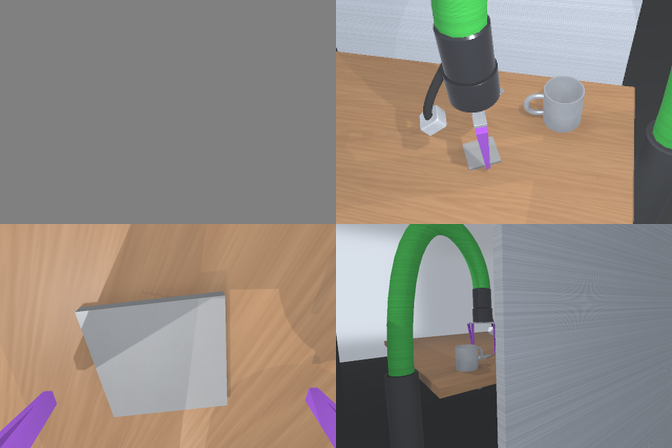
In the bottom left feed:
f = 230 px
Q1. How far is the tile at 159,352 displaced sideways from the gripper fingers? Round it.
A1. 1 centimeter left.

